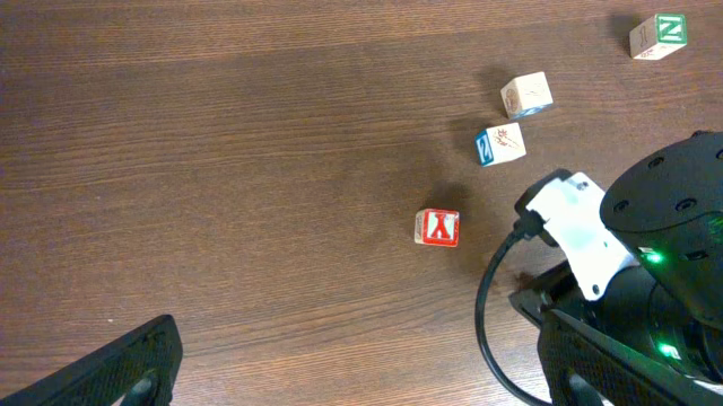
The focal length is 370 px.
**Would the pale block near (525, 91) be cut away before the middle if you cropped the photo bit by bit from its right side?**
yes

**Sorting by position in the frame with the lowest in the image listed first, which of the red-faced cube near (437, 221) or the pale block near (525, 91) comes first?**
the red-faced cube

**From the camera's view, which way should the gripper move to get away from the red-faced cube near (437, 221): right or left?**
left

